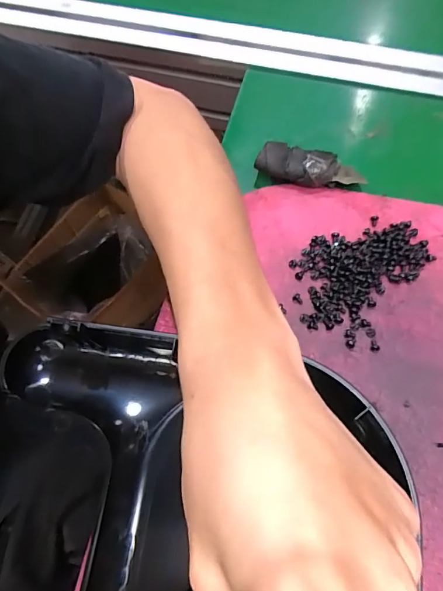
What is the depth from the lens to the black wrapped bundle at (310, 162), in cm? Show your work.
Opposite edges: (254, 167), (366, 181)
Physical size parallel to the image plane ≈ 7.6 cm
Size in the image = √((366 - 254)² + (181 - 167)²) = 113 px
Focal length ≈ 410 px
Depth = focal length · physical size / size in the image = 410 · 7.6 / 113 = 27.6 cm
